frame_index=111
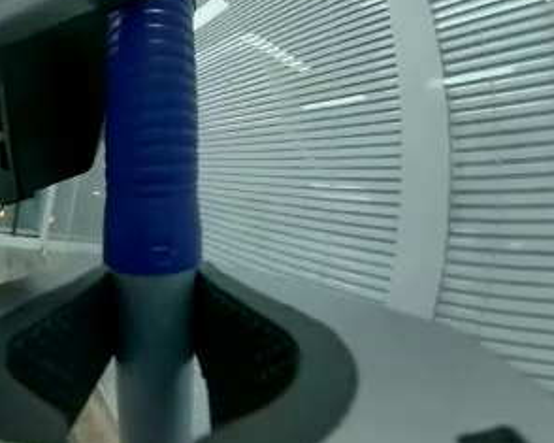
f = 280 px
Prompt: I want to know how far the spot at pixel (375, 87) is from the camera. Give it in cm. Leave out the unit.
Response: 63.5

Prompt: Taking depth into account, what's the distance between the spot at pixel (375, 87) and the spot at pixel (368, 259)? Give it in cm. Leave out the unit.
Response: 36.9

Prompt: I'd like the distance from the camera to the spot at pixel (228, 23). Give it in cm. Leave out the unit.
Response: 93.3

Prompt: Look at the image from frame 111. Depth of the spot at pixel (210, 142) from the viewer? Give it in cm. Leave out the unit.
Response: 100.2

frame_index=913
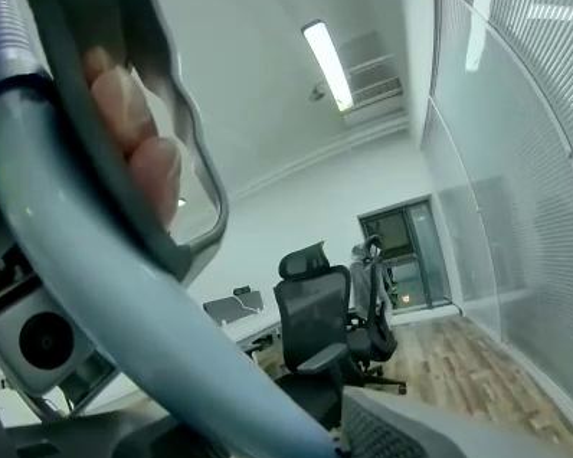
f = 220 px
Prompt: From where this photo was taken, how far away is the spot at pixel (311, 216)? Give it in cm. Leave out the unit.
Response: 401.6

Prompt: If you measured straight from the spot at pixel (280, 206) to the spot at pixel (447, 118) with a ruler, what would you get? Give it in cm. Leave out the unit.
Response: 301.9

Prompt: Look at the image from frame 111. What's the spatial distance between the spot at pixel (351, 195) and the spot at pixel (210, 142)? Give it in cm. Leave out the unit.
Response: 55.4

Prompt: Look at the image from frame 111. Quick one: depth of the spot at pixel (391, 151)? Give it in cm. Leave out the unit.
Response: 63.0

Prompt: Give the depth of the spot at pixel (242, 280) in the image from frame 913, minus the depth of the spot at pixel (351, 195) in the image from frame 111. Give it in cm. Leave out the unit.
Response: 381.7

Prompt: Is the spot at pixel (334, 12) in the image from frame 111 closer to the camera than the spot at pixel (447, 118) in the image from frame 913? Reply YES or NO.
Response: YES

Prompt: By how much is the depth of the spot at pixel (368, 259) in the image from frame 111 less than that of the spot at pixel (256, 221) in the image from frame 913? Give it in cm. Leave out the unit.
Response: 378.8

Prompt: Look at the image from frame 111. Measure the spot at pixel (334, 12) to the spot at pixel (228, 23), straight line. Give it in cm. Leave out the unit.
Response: 47.7

